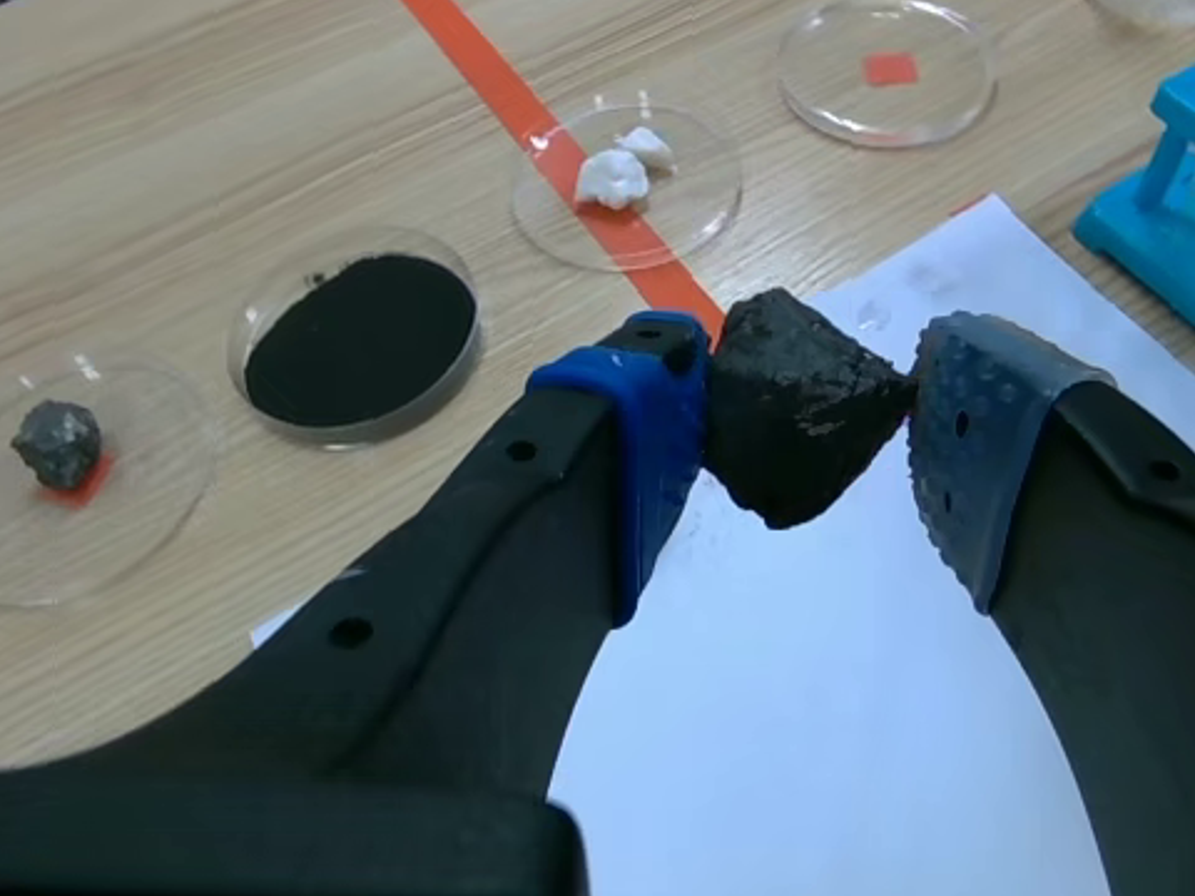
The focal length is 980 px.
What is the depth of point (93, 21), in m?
0.474
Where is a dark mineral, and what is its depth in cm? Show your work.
Position in the image: (805, 404)
Opposite edges: (729, 492), (839, 332)
Span in pixels = sqrt((839 - 729)**2 + (492 - 332)**2) = 194 px
Real span ~ 2.9 cm
Distance = focal length * real span / span in pixels = 980 * 2.9 / 194 = 14.6 cm
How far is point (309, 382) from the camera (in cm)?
34.1
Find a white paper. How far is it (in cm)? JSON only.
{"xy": [810, 742], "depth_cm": 26.8}
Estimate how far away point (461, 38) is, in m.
0.453
